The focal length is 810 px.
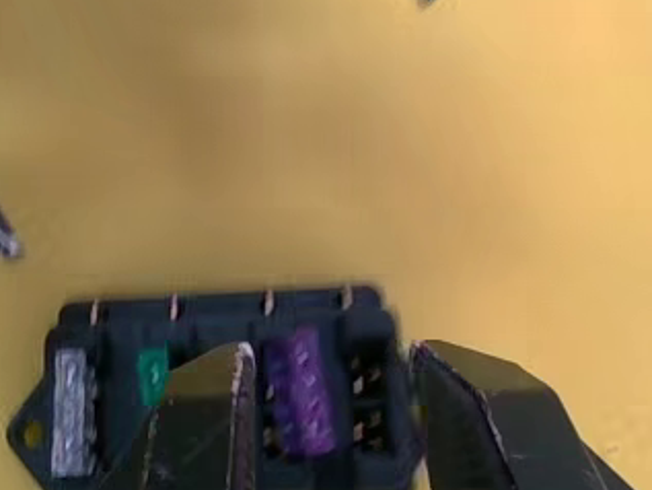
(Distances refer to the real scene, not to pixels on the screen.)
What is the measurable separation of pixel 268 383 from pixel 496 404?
77mm

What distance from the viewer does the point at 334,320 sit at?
0.509ft

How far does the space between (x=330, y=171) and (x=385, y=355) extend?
0.155 feet

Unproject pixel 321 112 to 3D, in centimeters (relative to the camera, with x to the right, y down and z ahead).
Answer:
(-0.1, -2.9, 18.3)

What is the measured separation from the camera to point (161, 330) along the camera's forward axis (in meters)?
0.154

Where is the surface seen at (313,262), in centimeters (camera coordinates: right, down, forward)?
(-0.3, 0.4, 17.4)

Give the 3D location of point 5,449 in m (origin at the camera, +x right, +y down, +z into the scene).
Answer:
(-0.064, 0.041, 0.153)

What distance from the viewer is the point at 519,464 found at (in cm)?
6.9

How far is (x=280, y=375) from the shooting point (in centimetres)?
14.6

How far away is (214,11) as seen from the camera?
18.9 centimetres

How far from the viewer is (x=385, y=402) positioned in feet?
0.488

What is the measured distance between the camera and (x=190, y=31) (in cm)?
18.7

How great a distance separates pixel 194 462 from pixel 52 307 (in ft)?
0.347

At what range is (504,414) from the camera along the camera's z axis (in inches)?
2.92

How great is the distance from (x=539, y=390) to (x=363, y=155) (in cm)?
10.9

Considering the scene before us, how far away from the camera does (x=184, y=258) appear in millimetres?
171
